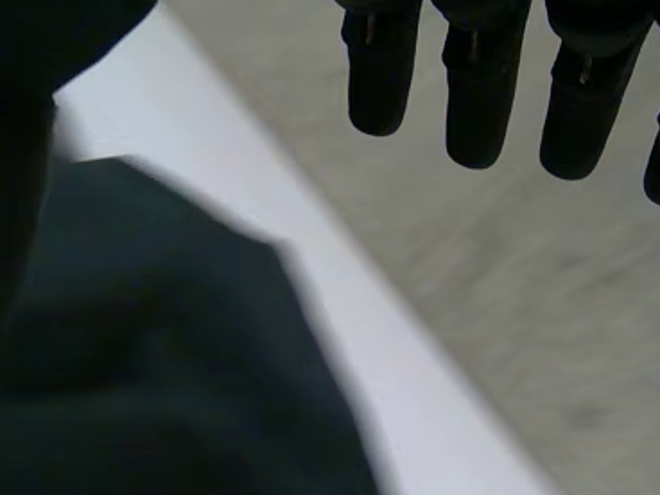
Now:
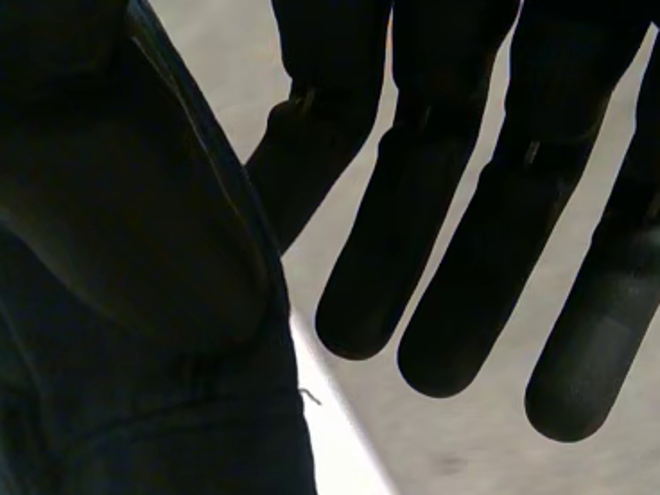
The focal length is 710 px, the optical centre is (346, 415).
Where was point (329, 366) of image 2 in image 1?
[425, 326]
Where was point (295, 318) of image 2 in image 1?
[377, 277]
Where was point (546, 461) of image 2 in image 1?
out of view
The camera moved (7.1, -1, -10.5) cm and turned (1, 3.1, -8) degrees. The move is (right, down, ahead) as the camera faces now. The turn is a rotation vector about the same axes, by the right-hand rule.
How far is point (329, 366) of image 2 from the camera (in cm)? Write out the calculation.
Same point in image 1: (425, 326)
Lens distortion: small
Corrected for the turn = (425, 326) rotated by (-1, -3.1, 8) degrees = (397, 348)
Disparity in x = 397 − 329 = 68 px
Pixels from centre = 397 − 346 = 51 px
Depth = (focal length × move right − pixels from centre × move ahead) ÷ disparity = (710 × 7.1 − 51 × (-10.5)) ÷ 68 = (5041 − (-535.5)) ÷ 68 = 5576.5 ÷ 68 = 82.0 cm
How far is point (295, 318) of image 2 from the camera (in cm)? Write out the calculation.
Same point in image 1: (377, 277)
Lens distortion: small
Corrected for the turn = (377, 277) rotated by (-1, -3.1, 8) degrees = (357, 293)
Disparity in x = 357 − 295 = 62 px
Pixels from centre = 357 − 346 = 11 px
Depth = (focal length × move right − pixels from centre × move ahead) ÷ disparity = (710 × 7.1 − 11 × (-10.5)) ÷ 62 = (5041 − (-115.5)) ÷ 62 = 5156.5 ÷ 62 = 83.2 cm
